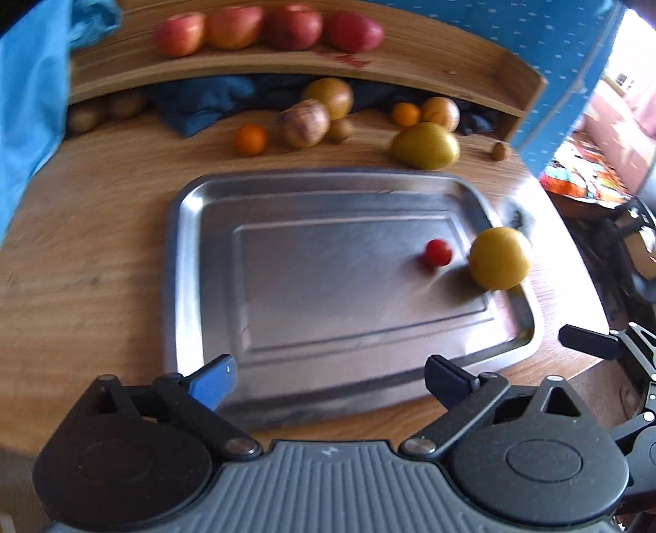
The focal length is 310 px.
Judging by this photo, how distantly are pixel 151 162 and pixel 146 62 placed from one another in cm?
14.9

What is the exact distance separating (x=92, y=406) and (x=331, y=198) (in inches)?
9.29

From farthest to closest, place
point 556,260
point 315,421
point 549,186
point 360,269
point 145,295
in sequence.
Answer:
point 549,186 > point 556,260 > point 360,269 > point 145,295 > point 315,421

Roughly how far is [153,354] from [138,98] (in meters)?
0.303

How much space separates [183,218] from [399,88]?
308mm

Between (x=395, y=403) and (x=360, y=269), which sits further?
(x=360, y=269)

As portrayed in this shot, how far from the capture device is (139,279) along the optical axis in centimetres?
19.5

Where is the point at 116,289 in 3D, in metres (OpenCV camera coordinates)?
(-0.160, 0.005, 0.187)

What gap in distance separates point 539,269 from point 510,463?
29.8 centimetres

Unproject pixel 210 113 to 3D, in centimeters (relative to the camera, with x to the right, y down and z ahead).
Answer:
(-13.3, -18.8, 28.0)

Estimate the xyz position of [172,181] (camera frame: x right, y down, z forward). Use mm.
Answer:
(-146, -95, 244)

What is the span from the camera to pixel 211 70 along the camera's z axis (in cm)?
24.8

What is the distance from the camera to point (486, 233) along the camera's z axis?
22.3cm

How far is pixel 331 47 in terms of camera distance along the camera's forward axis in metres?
0.302

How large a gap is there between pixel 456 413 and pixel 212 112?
349 millimetres

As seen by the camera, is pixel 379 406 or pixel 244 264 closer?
pixel 379 406

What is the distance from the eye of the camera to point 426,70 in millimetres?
321

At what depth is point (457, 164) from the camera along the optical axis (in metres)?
0.329

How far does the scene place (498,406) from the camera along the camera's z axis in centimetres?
7.6

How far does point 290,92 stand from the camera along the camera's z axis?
0.988 feet

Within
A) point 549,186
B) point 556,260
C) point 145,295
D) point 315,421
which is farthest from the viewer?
point 549,186

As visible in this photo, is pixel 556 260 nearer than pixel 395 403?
No

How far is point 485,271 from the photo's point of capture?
0.222m
